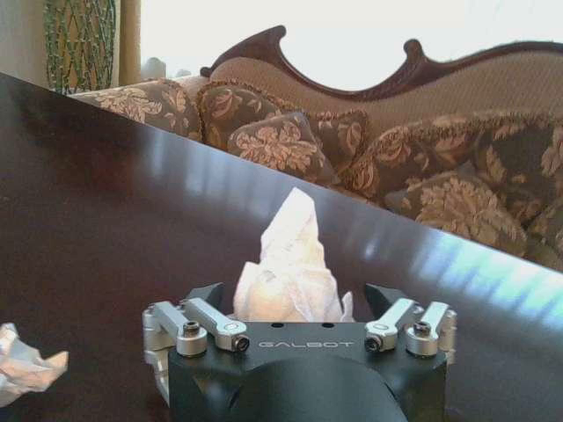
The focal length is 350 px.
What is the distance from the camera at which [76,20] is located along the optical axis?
1581mm

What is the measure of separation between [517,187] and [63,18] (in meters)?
1.992

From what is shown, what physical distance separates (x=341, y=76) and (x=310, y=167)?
23.16 inches

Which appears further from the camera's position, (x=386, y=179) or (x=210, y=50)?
(x=210, y=50)

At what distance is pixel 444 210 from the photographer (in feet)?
3.540

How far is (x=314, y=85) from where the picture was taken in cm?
149.7

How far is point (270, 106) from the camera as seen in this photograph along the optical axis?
137.9 centimetres

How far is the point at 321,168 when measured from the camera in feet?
3.911

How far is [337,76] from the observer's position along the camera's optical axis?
1.526m

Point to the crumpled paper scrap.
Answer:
(288, 269)

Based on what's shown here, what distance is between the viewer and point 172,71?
2319 mm

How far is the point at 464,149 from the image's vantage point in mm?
1185

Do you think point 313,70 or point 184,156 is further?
point 313,70

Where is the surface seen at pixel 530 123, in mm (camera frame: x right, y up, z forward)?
(811, 286, 1104)

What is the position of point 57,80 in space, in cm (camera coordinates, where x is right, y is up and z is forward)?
(-109.7, 65.5, 169.4)

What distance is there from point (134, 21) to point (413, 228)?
2422 millimetres

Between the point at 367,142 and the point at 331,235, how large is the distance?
1121mm

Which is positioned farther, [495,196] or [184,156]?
[495,196]
